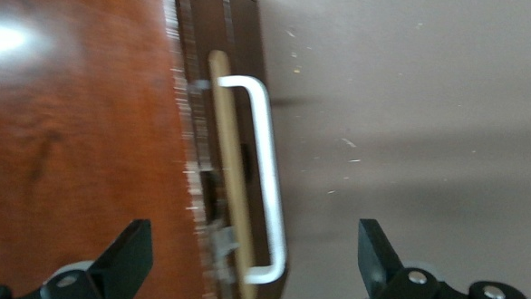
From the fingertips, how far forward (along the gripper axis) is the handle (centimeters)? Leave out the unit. 9.8
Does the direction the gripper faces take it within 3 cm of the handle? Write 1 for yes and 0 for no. 0
